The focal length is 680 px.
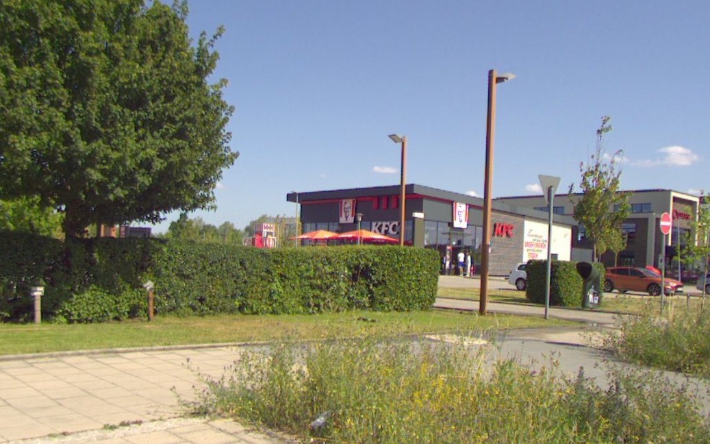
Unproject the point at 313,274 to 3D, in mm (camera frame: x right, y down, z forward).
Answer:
(-911, 1092, 14699)

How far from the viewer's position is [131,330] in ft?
30.7

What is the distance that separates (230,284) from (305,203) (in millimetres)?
49566

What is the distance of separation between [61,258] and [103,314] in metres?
1.12

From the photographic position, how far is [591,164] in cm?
2409

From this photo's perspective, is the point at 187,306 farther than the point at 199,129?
Yes

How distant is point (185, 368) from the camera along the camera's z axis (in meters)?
7.00

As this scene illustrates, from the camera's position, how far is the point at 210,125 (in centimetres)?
1057

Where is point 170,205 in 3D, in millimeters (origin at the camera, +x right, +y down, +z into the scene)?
(-3253, -275, 11716)

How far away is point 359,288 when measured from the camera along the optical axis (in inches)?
613

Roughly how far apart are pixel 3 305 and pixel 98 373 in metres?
4.40

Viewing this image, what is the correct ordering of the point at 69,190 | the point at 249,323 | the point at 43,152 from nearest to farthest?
the point at 43,152 → the point at 69,190 → the point at 249,323

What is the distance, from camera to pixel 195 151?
36.0ft

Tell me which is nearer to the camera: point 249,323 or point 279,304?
point 249,323

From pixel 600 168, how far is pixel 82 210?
18.9 metres

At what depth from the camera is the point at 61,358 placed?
6968 millimetres

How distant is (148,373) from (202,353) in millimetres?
1359

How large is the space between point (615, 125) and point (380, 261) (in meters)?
12.7

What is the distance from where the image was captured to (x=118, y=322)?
10.6 meters

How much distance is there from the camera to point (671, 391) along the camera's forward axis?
8085mm

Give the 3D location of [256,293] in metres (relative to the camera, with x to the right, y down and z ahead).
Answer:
(-2.00, 1.39, 13.56)

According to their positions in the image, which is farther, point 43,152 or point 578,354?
point 578,354

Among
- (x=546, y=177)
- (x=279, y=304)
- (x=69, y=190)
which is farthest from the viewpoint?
(x=546, y=177)
